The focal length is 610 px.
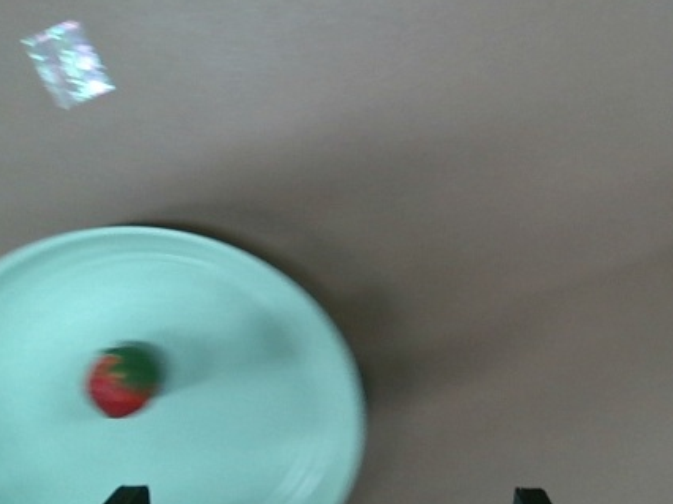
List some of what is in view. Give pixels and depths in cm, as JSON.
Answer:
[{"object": "plate", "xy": [226, 436], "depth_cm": 31.0}]

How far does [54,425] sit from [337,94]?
0.208 meters

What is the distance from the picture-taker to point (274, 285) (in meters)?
0.281

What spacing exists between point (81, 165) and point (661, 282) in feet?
0.977

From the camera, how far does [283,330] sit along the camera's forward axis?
0.972ft

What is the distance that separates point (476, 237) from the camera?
30.6cm

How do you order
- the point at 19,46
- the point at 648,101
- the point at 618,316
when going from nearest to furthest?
the point at 19,46
the point at 648,101
the point at 618,316

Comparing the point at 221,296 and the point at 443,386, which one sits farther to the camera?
the point at 443,386

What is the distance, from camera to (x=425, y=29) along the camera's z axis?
280 mm

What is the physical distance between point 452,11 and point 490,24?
0.019 meters

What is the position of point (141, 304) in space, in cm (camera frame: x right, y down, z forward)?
(-9.1, 2.5, 29.1)

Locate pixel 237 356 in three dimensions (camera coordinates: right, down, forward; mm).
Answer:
(-48, 51, 301)

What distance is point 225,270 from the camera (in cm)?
28.4

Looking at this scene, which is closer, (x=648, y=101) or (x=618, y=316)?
(x=648, y=101)

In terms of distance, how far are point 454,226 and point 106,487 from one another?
0.715 feet

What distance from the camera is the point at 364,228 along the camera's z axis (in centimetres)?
29.9

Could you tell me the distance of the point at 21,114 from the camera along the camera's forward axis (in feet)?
0.896

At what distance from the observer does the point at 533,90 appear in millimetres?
291
